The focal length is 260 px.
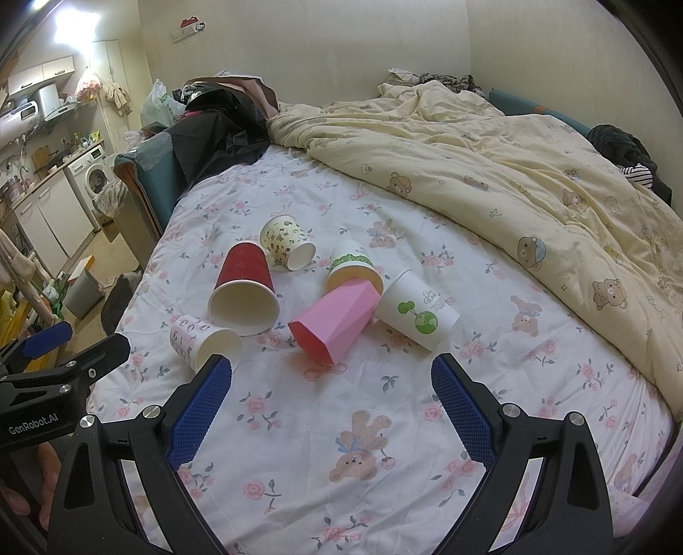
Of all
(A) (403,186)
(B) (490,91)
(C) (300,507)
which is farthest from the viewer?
(B) (490,91)

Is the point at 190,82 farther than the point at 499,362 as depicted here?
Yes

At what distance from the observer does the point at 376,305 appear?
29.4cm

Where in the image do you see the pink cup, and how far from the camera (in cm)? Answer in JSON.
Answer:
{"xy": [331, 322], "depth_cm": 26.1}

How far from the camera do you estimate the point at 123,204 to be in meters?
0.65

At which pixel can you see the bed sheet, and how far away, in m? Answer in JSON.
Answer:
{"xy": [299, 427], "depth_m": 0.238}

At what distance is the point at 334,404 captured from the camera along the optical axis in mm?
253

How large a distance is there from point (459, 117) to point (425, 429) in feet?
3.36

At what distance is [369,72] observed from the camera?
46.15 inches

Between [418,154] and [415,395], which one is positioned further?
[418,154]

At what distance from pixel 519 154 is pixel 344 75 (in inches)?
47.49

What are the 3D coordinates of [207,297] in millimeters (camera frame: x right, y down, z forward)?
(-190, 20, 375)

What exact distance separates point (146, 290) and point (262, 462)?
33.6 cm

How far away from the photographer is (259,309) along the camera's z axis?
0.31 metres

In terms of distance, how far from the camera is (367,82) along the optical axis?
1.22 meters

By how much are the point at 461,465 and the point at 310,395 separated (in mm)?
174

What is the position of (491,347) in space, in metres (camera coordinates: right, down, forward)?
(0.191, 0.076, 0.264)

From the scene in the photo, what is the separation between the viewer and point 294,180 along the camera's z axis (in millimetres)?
623

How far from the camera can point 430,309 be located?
0.861 feet
